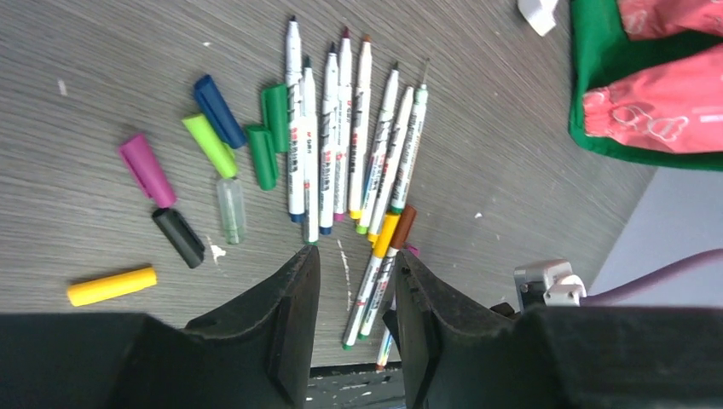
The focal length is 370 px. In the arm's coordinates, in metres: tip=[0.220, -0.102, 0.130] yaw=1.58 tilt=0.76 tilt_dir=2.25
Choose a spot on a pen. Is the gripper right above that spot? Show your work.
Pen: at (357, 153)
Going straight down, the gripper lands at: (248, 173)
Error right in the picture ≈ 0.080 m
Error up in the picture ≈ 0.001 m
Picture right, in the arm's axes = (cos(yaw), sin(yaw)) = (cos(1.58), sin(1.58)) = (-0.009, 1.000)
Picture up, in the arm's axes = (-sin(yaw), cos(yaw)) = (-1.000, -0.009)
Move = error right × picture right + error up × picture up = 0.080 × (-0.009, 1.000) + 0.001 × (-1.000, -0.009) = (-0.002, 0.080) m
Target = tip + move = (0.220, -0.102) + (-0.002, 0.080) = (0.218, -0.022) m
Length of the move = √((-0.002)² + 0.080²) = 0.080 m
Lined up (within 0.02 m)? 0.080 ≥ 0.02, so no
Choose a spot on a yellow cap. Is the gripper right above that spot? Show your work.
Yellow cap: at (86, 293)
Going straight down, the gripper lands at: (248, 173)
Error right in the picture ≈ -0.098 m
Error up in the picture ≈ -0.045 m
Picture right, in the arm's axes = (cos(yaw), sin(yaw)) = (cos(1.58), sin(1.58)) = (-0.009, 1.000)
Picture up, in the arm's axes = (-sin(yaw), cos(yaw)) = (-1.000, -0.009)
Move = error right × picture right + error up × picture up = -0.098 × (-0.009, 1.000) + (-0.045) × (-1.000, -0.009) = (0.046, -0.098) m
Target = tip + move = (0.220, -0.102) + (0.046, -0.098) = (0.266, -0.200) m
Length of the move = √(0.046² + (-0.098)²) = 0.108 m
Lined up (within 0.02 m)? 0.108 ≥ 0.02, so no
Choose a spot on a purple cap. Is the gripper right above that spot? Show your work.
Purple cap: at (134, 151)
Going straight down, the gripper lands at: (248, 173)
Error right in the picture ≈ -0.060 m
Error up in the picture ≈ 0.029 m
Picture right, in the arm's axes = (cos(yaw), sin(yaw)) = (cos(1.58), sin(1.58)) = (-0.009, 1.000)
Picture up, in the arm's axes = (-sin(yaw), cos(yaw)) = (-1.000, -0.009)
Move = error right × picture right + error up × picture up = -0.060 × (-0.009, 1.000) + 0.029 × (-1.000, -0.009) = (-0.028, -0.060) m
Target = tip + move = (0.220, -0.102) + (-0.028, -0.060) = (0.192, -0.162) m
Length of the move = √((-0.028)² + (-0.060)²) = 0.066 m
Lined up (within 0.02 m)? 0.066 ≥ 0.02, so no
